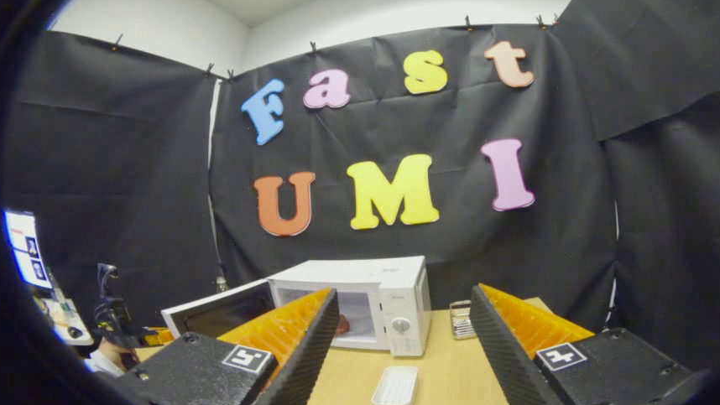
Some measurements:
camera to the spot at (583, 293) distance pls 742 millimetres
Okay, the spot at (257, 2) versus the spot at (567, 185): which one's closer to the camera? the spot at (567, 185)
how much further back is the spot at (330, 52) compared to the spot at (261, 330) 1070 millimetres
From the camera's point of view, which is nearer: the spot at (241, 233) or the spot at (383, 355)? the spot at (383, 355)
